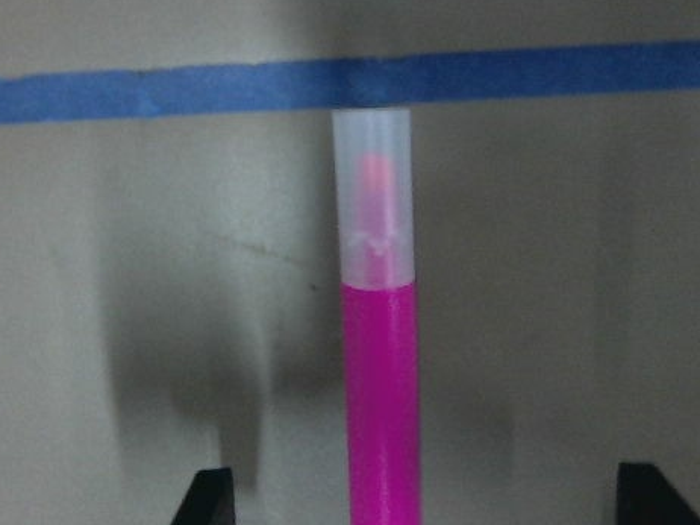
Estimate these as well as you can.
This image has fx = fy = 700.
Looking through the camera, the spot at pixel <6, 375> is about 16 centimetres away.
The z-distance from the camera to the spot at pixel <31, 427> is 16 centimetres.
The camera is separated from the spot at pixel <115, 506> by 16 centimetres.
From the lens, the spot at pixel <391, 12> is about 14 centimetres away.
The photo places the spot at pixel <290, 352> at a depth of 16 centimetres.
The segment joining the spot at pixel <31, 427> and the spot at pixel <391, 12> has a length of 12 centimetres.
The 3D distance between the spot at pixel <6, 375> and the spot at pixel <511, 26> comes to 13 centimetres.
